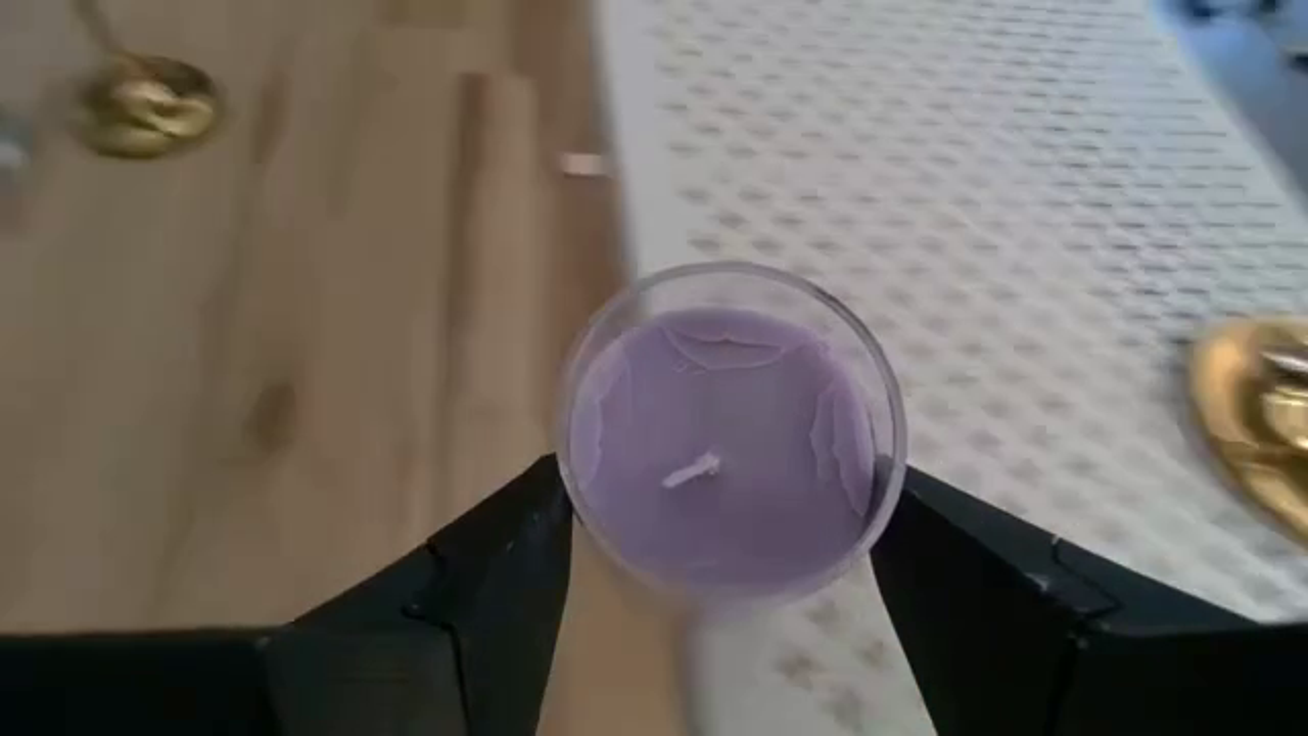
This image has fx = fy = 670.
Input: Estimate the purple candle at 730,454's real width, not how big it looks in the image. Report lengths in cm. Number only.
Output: 5.2
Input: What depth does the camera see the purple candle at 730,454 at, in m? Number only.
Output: 0.100
